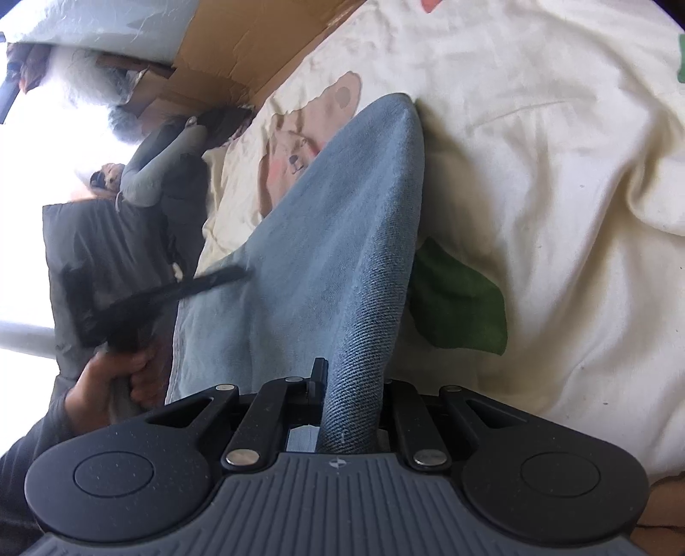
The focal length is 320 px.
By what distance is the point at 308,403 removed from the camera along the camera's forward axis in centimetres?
8.8

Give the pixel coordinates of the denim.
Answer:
[334, 240]

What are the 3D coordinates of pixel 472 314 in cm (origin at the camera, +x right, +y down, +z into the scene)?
(6.4, 1.1, 14.9)

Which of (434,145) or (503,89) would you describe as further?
(434,145)

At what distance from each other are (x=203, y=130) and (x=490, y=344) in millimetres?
751

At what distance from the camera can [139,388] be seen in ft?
0.85

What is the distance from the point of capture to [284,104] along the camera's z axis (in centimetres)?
39.8

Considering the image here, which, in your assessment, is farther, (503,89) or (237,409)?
(503,89)

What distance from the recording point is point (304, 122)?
0.34 m

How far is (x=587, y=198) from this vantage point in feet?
0.32

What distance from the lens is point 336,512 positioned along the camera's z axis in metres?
0.04

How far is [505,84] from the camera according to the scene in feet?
0.46

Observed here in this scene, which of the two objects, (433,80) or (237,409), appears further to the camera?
(433,80)

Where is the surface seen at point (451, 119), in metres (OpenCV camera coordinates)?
(0.067, -0.108, 0.171)

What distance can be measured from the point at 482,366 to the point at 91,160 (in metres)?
1.05

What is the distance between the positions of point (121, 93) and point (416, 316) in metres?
0.83

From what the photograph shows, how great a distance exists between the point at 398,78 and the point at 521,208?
16.7 cm

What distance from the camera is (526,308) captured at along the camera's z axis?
0.12 meters
